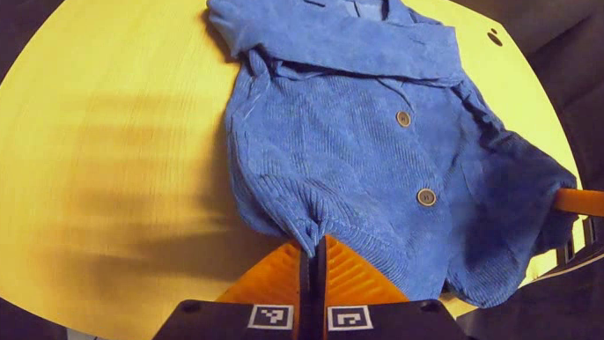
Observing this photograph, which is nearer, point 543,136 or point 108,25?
point 108,25

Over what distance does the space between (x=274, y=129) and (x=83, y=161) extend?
20.5 centimetres

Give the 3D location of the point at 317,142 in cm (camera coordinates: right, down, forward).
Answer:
(1.6, -3.2, 28.7)

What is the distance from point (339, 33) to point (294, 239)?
1.109ft

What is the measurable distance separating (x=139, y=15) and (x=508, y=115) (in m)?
0.668

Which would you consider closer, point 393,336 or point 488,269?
point 393,336

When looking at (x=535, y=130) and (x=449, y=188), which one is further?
(x=535, y=130)

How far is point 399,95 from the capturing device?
12.83 inches

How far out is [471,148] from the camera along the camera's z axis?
12.93 inches

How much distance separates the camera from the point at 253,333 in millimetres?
70

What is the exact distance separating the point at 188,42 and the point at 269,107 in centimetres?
15.9

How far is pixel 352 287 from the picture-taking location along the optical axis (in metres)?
0.101

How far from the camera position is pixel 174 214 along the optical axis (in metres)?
0.229

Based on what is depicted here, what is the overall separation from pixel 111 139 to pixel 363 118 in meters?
0.276

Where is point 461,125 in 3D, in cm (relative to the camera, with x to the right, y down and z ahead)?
(22.6, -6.7, 34.7)

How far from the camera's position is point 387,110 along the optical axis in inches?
12.15

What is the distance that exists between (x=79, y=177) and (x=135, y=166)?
0.213 ft

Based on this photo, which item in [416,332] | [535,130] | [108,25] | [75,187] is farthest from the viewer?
[535,130]

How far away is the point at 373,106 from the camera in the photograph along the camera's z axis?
1.022 ft

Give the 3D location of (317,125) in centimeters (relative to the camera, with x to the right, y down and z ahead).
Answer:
(1.6, -5.3, 29.3)

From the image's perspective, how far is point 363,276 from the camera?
0.108 meters

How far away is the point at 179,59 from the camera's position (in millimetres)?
294

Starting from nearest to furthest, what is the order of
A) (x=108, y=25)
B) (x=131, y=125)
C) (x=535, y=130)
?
(x=131, y=125) → (x=108, y=25) → (x=535, y=130)
